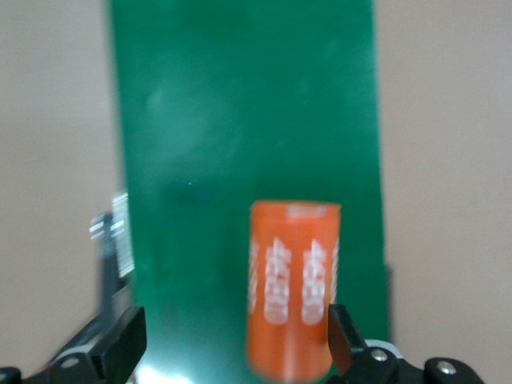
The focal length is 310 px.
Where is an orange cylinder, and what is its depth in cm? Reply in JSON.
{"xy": [294, 234], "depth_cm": 14.1}
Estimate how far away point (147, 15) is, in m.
0.162
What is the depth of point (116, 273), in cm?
19.2
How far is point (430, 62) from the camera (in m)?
0.257
